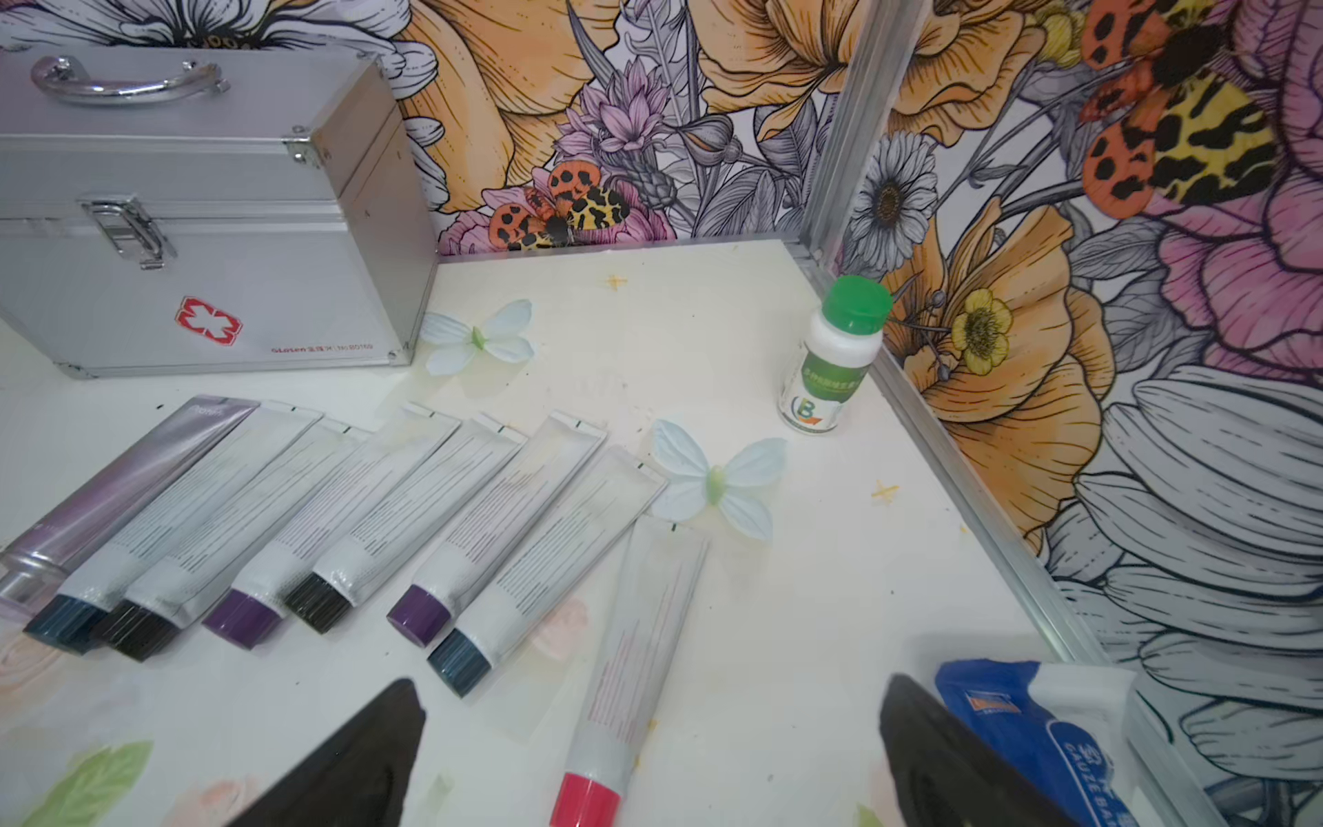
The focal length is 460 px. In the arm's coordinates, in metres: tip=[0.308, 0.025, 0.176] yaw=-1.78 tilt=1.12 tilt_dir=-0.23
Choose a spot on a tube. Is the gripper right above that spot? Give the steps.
Tube: pixel (633, 630)
Spot straight below the gripper: (638, 761)
Gap right in the picture ≈ -0.005 m
Gap up in the picture ≈ 0.060 m
Picture right, in the arm's axes = (cos(yaw), sin(yaw)) = (cos(-1.78), sin(-1.78)) = (-0.208, -0.978)
Picture up, in the arm's axes = (-sin(yaw), cos(yaw)) = (0.978, -0.208)
Move = gap right × picture right + gap up × picture up = -0.005 × (-0.208, -0.978) + 0.060 × (0.978, -0.208) = (0.060, -0.008) m
New position = tip + move = (0.308, 0.025) + (0.060, -0.008) = (0.368, 0.017) m
Distance to move = √(0.060² + (-0.008)²) = 0.061 m
Lined up (within 0.02 m)? 0.061 ≥ 0.02, so no
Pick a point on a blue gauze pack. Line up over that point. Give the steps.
Blue gauze pack: pixel (1038, 722)
Spot straight below the gripper: (638, 761)
Gap right in the picture ≈ 0.213 m
Gap up in the picture ≈ 0.019 m
Picture right, in the arm's axes = (cos(yaw), sin(yaw)) = (cos(-1.78), sin(-1.78)) = (-0.208, -0.978)
Picture up, in the arm's axes = (-sin(yaw), cos(yaw)) = (0.978, -0.208)
Move = gap right × picture right + gap up × picture up = 0.213 × (-0.208, -0.978) + 0.019 × (0.978, -0.208) = (-0.026, -0.212) m
New position = tip + move = (0.308, 0.025) + (-0.026, -0.212) = (0.282, -0.187) m
Distance to move = √((-0.026)² + (-0.212)²) = 0.214 m
Lined up to begin with (within 0.02 m)? 0.214 ≥ 0.02, so no
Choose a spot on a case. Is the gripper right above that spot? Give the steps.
Case: pixel (200, 214)
Spot straight below the gripper: (638, 761)
Gap right in the picture ≈ -0.289 m
Gap up in the picture ≈ 0.258 m
Picture right, in the arm's axes = (cos(yaw), sin(yaw)) = (cos(-1.78), sin(-1.78)) = (-0.208, -0.978)
Picture up, in the arm's axes = (-sin(yaw), cos(yaw)) = (0.978, -0.208)
Move = gap right × picture right + gap up × picture up = -0.289 × (-0.208, -0.978) + 0.258 × (0.978, -0.208) = (0.312, 0.229) m
New position = tip + move = (0.308, 0.025) + (0.312, 0.229) = (0.620, 0.254) m
Distance to move = √(0.312² + 0.229²) = 0.387 m
Lined up (within 0.02 m)? 0.387 ≥ 0.02, so no
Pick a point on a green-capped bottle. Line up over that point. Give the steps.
Green-capped bottle: pixel (838, 358)
Spot straight below the gripper: (638, 761)
Gap right in the picture ≈ 0.139 m
Gap up in the picture ≈ 0.229 m
Picture right, in the arm's axes = (cos(yaw), sin(yaw)) = (cos(-1.78), sin(-1.78)) = (-0.208, -0.978)
Picture up, in the arm's axes = (-sin(yaw), cos(yaw)) = (0.978, -0.208)
Move = gap right × picture right + gap up × picture up = 0.139 × (-0.208, -0.978) + 0.229 × (0.978, -0.208) = (0.195, -0.184) m
New position = tip + move = (0.308, 0.025) + (0.195, -0.184) = (0.503, -0.159) m
Distance to move = √(0.195² + (-0.184)²) = 0.268 m
Lined up to begin with (within 0.02 m)? 0.268 ≥ 0.02, so no
